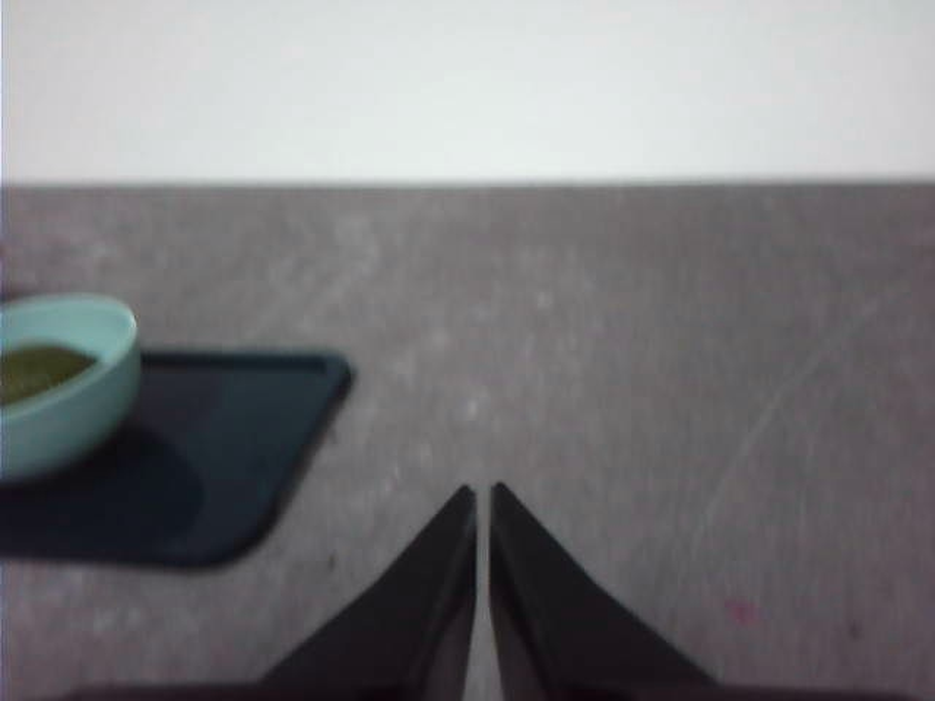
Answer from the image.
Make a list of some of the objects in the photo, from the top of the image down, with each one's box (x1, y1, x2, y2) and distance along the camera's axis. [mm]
- light green bowl: [0, 294, 140, 483], 285 mm
- green food item: [0, 345, 96, 406], 311 mm
- black tray: [0, 352, 352, 567], 331 mm

